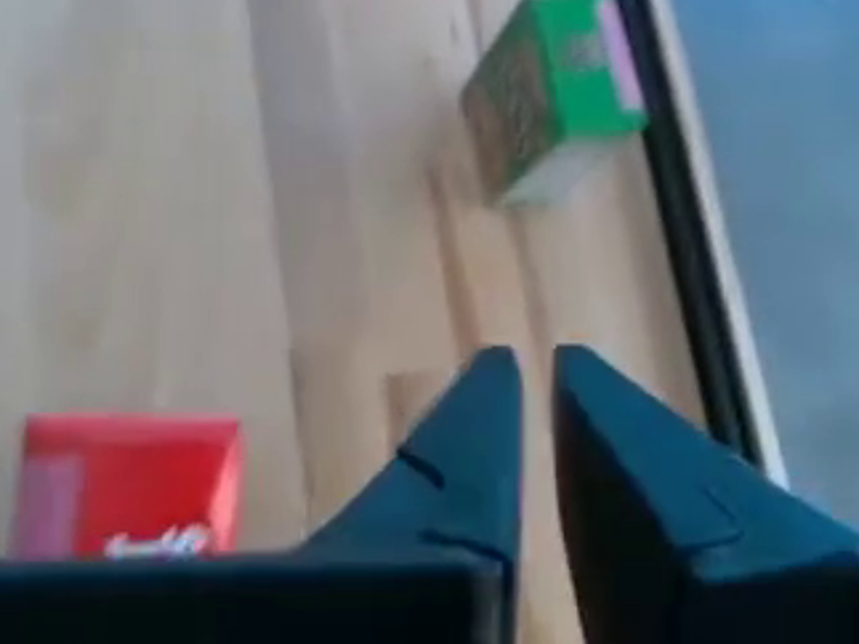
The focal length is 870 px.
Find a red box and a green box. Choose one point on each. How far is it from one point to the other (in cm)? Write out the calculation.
Red box: pixel (126, 475), depth ≈ 16.2 cm
Green box: pixel (551, 99), depth ≈ 39.6 cm
Offset in the image plane ≈ 14.9 cm
Depth offset = 39.6 − 16.2 = 23.4 cm
Straight-line distance = √(offset in the image plane² + depth offset²) = √(14.9² + 23.4²) = 27.7 cm
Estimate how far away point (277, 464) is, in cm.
28.7
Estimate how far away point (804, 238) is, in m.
1.62
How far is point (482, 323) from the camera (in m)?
0.48
